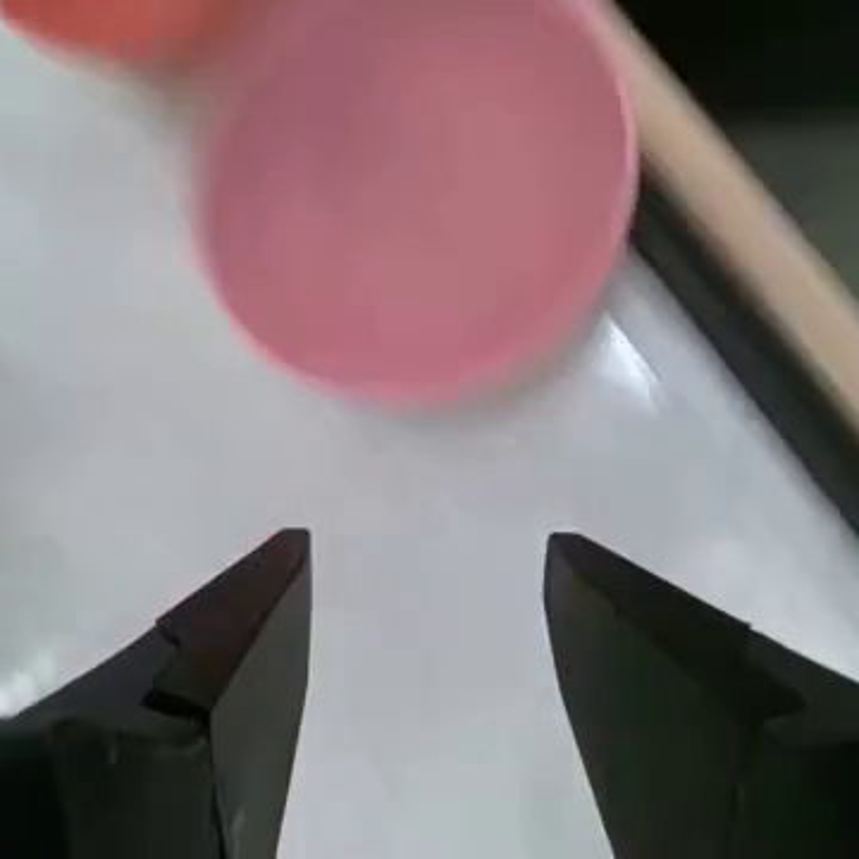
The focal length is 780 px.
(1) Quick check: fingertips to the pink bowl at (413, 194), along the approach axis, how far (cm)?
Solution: Around 24 centimetres forward.
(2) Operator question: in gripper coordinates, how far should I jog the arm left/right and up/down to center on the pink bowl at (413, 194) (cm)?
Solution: You'd move 1 centimetre right and 4 centimetres up.
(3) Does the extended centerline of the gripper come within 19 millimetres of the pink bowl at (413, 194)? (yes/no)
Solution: No.
